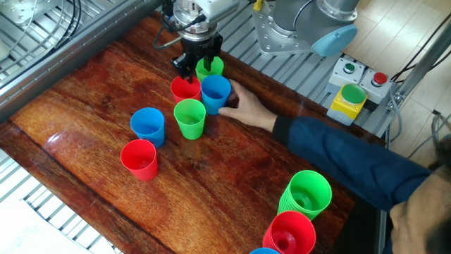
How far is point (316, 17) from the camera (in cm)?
85.1
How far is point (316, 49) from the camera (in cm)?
89.1
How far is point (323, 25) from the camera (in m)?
0.85
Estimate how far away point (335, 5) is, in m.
0.80
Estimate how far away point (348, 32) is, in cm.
84.4
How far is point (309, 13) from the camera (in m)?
0.88
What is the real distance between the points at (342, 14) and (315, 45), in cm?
10.5
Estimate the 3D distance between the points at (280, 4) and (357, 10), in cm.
22.0
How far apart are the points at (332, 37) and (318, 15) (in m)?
0.07
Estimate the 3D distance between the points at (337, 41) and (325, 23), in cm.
5.8
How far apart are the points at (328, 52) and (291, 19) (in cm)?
14.4
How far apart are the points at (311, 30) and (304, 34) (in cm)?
3.4
